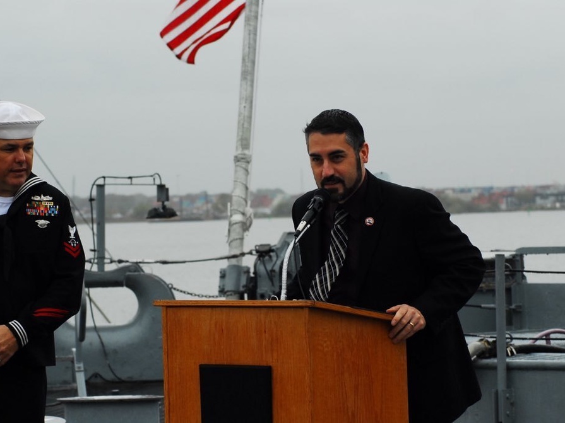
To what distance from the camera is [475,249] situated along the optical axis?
5.76 m

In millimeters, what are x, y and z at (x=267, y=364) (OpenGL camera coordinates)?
(-43, -437, -4897)

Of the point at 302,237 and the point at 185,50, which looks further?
the point at 185,50

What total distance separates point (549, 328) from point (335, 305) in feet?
30.4

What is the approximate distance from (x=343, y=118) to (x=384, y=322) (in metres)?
0.69

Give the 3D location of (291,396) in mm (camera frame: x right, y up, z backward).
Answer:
(27, -522, -4829)

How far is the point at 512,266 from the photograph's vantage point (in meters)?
14.5

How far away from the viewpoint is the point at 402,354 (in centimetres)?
542

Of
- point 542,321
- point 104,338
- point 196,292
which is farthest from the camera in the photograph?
point 196,292

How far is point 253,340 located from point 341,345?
27 centimetres

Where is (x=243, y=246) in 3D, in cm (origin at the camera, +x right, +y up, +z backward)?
(-44, -39, -1910)

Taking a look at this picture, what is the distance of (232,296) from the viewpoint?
18.8m

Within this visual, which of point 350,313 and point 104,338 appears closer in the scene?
point 350,313

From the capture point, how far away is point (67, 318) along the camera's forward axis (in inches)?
250

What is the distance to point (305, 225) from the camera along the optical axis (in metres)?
5.42

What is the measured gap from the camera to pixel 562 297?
14.0 metres

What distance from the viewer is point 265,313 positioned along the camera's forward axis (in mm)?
4865

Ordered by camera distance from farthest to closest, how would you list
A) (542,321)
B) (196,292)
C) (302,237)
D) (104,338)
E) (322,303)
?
(196,292) > (104,338) > (542,321) > (302,237) > (322,303)

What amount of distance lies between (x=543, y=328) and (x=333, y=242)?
851 centimetres

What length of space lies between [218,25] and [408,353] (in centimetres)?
1365

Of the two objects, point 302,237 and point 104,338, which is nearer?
point 302,237

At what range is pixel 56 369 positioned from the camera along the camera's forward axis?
58.7 feet

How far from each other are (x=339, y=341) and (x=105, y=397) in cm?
364
